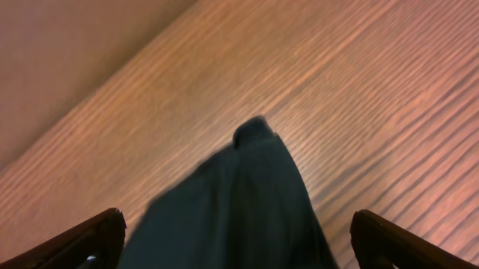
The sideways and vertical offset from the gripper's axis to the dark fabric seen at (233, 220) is 0.1 inches left and 3.6 inches down.
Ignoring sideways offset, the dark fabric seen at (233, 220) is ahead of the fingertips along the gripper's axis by 3.8 inches.
